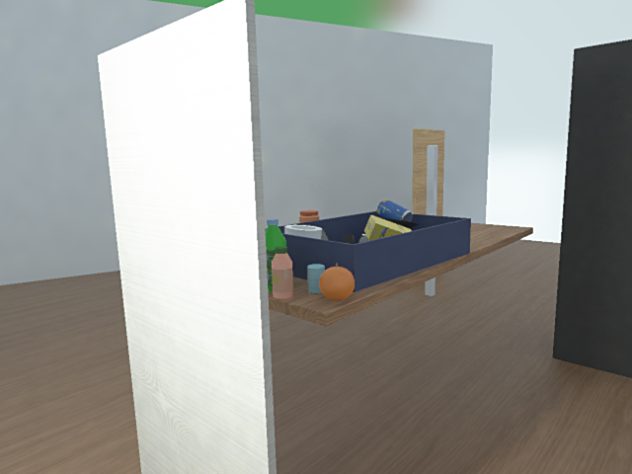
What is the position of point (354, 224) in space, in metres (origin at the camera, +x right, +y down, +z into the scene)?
(0.144, -0.047, 1.677)

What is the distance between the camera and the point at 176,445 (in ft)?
3.624

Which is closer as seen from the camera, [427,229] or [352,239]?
[427,229]

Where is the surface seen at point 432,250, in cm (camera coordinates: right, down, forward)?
(35.1, 4.1, 134.0)

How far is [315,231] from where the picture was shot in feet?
4.289

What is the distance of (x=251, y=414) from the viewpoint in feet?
2.840

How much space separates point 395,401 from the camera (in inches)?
72.77

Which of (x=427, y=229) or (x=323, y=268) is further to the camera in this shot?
(x=427, y=229)

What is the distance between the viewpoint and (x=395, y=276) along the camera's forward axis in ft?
4.002

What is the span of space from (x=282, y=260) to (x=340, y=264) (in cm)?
15.8

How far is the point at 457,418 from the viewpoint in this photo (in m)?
1.720

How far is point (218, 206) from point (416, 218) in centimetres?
97.5

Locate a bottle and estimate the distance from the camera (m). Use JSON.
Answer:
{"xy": [281, 274], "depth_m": 1.055}

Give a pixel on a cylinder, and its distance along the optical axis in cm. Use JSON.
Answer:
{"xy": [314, 277], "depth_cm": 109.2}

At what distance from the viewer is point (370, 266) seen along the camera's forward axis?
44.81 inches

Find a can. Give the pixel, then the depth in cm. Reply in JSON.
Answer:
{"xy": [393, 210], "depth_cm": 157.9}

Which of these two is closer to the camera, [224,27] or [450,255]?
[224,27]

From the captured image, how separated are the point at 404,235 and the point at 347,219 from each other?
1.446 feet

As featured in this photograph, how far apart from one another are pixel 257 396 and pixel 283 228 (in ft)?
2.225

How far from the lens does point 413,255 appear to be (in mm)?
1271
